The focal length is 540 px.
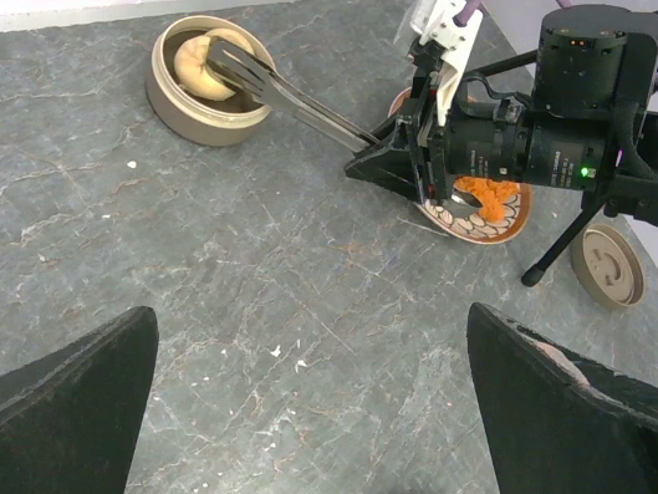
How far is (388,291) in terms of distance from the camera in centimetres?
53.9

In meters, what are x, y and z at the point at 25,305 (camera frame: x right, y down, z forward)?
(-0.218, 0.042, 0.379)

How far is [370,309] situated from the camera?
519 mm

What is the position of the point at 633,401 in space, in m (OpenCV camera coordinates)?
(0.046, 0.024, 0.082)

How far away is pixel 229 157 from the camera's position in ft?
1.675

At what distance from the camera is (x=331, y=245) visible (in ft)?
1.729

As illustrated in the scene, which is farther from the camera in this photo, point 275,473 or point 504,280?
point 504,280

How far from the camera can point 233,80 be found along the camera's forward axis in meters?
0.467

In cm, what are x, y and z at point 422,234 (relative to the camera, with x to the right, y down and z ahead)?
(10.1, -1.4, 59.1)

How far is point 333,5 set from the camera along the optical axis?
0.671 m

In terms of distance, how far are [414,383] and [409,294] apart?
9.1cm

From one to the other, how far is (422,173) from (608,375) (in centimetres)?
34.3

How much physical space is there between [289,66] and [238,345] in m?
0.320

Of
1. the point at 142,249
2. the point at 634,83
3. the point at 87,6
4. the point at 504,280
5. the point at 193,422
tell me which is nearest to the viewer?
the point at 634,83

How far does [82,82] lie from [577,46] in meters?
0.394

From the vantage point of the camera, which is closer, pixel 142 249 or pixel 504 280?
pixel 142 249

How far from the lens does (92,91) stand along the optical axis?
469 millimetres

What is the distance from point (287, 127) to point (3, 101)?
0.257 m

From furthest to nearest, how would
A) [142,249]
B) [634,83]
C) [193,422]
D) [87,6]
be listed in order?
1. [87,6]
2. [142,249]
3. [193,422]
4. [634,83]

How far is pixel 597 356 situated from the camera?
2.132 feet

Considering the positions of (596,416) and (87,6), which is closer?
(596,416)

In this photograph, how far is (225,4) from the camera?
1.929ft

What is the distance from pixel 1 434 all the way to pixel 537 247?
2.216 feet
